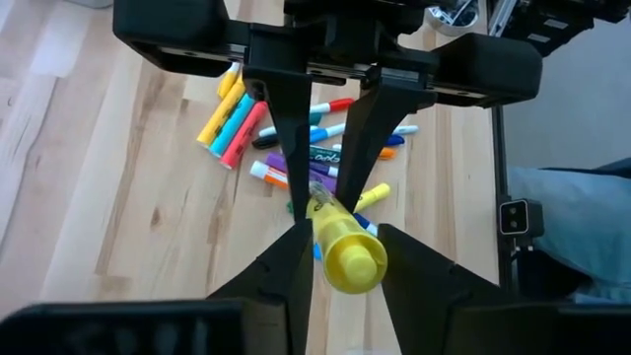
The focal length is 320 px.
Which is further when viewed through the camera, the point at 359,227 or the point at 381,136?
the point at 381,136

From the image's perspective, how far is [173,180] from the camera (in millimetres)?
378

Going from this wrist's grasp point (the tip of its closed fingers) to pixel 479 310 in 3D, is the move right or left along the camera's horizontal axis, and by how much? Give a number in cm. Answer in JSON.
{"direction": "right", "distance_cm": 1.7}

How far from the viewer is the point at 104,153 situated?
0.370 meters

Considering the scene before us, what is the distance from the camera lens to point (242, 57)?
14.9 centimetres

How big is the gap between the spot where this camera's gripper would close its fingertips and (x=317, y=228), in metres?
0.011

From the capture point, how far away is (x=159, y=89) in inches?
15.82

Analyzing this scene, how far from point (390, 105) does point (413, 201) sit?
1.015 feet

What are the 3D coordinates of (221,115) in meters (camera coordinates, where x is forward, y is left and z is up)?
(0.393, 0.119, 0.080)

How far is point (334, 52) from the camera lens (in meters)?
0.140

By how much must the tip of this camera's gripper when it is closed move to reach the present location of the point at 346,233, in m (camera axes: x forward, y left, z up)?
(-0.017, 0.002, 0.004)

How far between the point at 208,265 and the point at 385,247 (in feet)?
1.032

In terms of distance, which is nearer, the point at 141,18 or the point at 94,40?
the point at 141,18

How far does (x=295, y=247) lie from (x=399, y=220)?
35.7cm

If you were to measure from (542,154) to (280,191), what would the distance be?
5.260 feet

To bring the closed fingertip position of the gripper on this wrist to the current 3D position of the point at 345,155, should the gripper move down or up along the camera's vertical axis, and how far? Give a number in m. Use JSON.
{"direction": "up", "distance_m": 0.033}

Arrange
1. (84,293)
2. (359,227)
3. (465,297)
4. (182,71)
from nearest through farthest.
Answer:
(465,297)
(359,227)
(182,71)
(84,293)

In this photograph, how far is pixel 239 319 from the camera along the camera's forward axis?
1.43 inches

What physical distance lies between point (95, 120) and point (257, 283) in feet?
1.354

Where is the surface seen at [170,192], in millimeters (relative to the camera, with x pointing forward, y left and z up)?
(374, 174, -14)

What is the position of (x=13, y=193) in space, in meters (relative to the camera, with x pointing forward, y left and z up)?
(0.342, 0.330, -0.014)

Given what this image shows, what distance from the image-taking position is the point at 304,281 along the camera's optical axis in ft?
0.283

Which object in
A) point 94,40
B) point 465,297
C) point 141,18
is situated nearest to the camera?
point 465,297

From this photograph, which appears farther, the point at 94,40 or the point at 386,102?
the point at 94,40

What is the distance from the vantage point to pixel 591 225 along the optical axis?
701 mm

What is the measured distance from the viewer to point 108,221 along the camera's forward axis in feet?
1.159

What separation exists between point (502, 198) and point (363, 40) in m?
0.412
